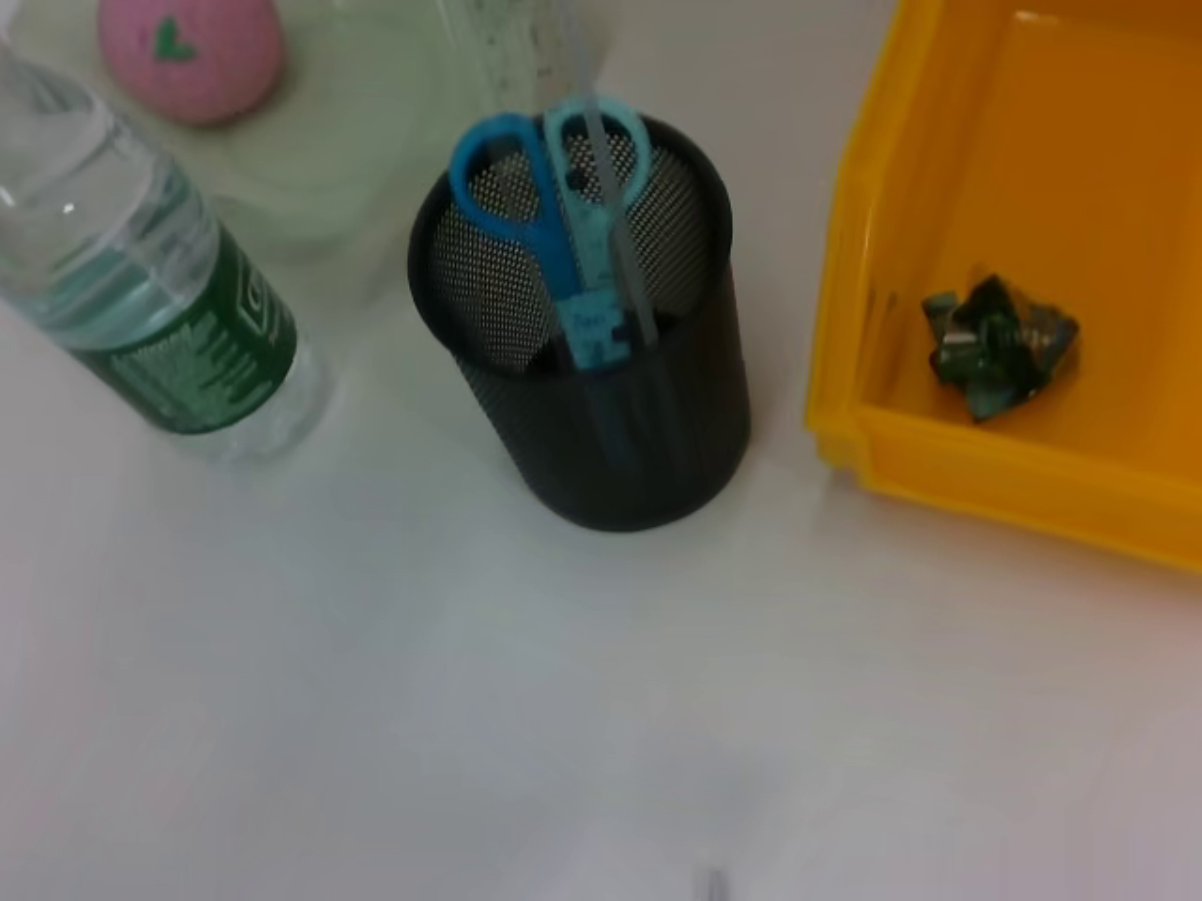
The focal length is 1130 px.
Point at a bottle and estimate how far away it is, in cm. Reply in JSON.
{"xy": [119, 261], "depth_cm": 30.0}
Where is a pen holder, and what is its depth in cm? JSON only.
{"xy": [628, 445], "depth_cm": 30.8}
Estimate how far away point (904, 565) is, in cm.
33.7
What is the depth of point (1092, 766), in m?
0.304
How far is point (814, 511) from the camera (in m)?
0.349
